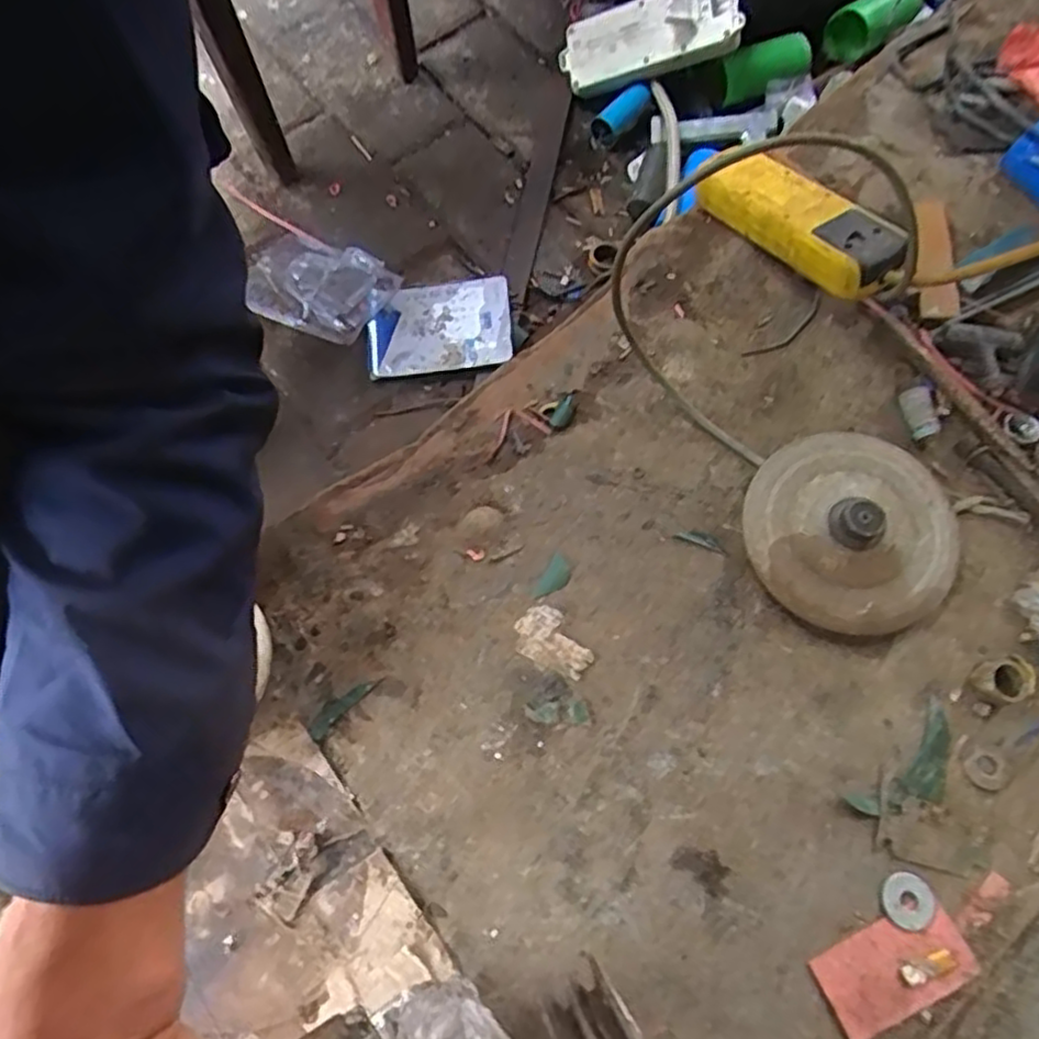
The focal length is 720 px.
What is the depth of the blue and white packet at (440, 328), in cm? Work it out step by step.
Opposite edges: (368, 338), (511, 319)
Real size ≈ 15.0 cm
Size in the image = √((511 - 368)² + (338 - 319)²) = 144 px
Depth = focal length · real size / size in the image = 720 · 15.0 / 144 = 75.0 cm
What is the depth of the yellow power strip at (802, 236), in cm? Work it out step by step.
Opposite edges: (713, 175), (887, 273)
Real size ≈ 15.7 cm
Size in the image = √((887 - 713)² + (273 - 175)²) = 200 px
Depth = focal length · real size / size in the image = 720 · 15.7 / 200 = 56.5 cm
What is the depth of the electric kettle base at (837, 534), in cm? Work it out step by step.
Opposite edges: (742, 534), (960, 534)
Real size ≈ 14.8 cm
Size in the image = 960 - 742 = 218 px
Depth = focal length · real size / size in the image = 720 · 14.8 / 218 = 48.9 cm
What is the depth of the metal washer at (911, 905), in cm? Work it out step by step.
Opposite edges: (908, 871), (908, 931)
Real size ≈ 3.6 cm
Size in the image = 931 - 871 = 60 px
Depth = focal length · real size / size in the image = 720 · 3.6 / 60 = 43.2 cm
